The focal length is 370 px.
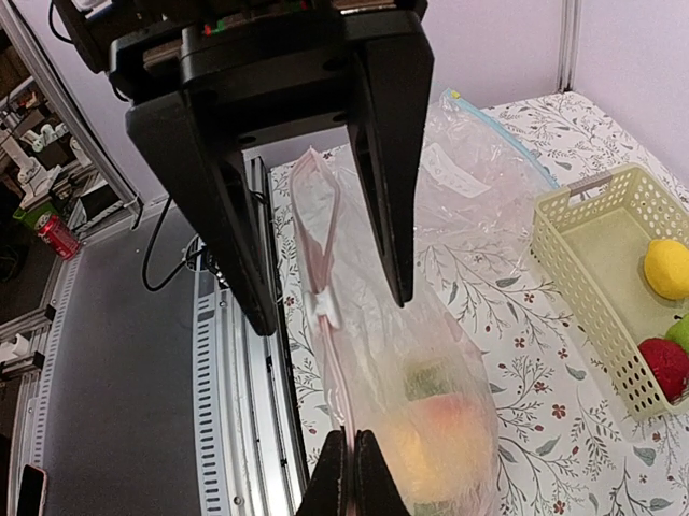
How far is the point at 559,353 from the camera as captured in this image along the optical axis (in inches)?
14.20

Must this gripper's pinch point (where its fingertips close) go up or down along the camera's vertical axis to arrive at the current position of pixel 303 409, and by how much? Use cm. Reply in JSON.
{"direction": "down", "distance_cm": 12.3}

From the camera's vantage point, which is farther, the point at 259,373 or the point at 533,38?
the point at 533,38

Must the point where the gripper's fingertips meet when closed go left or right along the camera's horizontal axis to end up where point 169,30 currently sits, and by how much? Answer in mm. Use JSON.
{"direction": "left", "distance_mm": 52}

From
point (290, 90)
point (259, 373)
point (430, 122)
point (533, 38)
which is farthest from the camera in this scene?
point (533, 38)

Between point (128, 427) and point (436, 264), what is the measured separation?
48.6 cm

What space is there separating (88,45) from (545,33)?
82.1 cm

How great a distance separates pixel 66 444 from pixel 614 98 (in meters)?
1.188

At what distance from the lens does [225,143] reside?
117 millimetres

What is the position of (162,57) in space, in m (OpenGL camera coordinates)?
(-0.055, 0.059, -0.089)

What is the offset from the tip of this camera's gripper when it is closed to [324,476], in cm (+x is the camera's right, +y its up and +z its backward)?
(-0.6, 0.4, 2.4)

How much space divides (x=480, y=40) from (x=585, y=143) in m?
0.286

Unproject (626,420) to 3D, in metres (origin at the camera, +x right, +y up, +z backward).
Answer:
(0.304, -0.179, -0.290)

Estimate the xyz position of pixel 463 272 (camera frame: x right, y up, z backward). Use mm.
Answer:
(152, -21, -458)

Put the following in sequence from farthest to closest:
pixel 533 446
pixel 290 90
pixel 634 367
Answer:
pixel 533 446, pixel 634 367, pixel 290 90

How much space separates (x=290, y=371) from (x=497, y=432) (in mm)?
253

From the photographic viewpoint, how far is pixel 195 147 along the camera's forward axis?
3.51 inches

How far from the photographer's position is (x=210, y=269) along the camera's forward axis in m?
0.550

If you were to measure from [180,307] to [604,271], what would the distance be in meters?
0.612

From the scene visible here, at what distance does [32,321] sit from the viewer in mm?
584

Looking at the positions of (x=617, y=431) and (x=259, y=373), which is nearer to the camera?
(x=617, y=431)

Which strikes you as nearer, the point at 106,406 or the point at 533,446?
the point at 533,446

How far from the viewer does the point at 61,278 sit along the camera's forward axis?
0.663 metres

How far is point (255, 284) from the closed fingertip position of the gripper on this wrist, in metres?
0.055

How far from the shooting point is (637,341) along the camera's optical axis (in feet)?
1.096

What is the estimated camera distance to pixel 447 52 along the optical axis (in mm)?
620

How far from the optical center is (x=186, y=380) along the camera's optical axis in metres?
0.446
